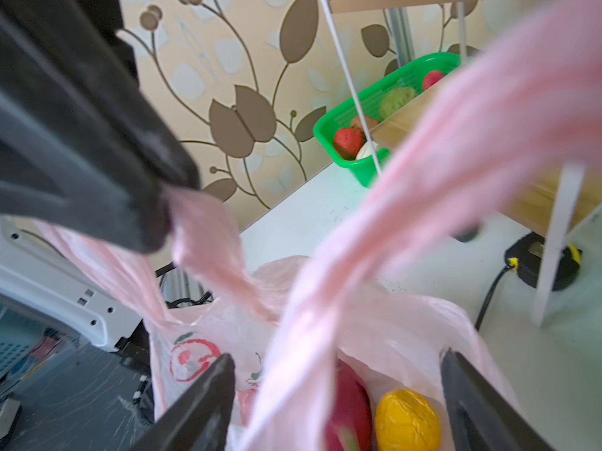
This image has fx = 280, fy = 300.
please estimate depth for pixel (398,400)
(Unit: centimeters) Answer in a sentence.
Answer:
Relative to the camera, pixel (398,400) sits at a depth of 28.4 centimeters.
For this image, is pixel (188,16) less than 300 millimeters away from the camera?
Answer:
No
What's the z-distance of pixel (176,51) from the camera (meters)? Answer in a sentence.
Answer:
The camera is separated from pixel (176,51) by 0.558 meters.
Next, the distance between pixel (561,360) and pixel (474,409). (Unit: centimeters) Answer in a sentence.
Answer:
Taking depth into account, pixel (561,360) and pixel (474,409) are 32.8 centimeters apart.
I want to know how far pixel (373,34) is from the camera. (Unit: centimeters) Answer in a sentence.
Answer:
Pixel (373,34) appears at a camera distance of 68.6 centimeters.
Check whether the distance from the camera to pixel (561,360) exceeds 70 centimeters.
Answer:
No
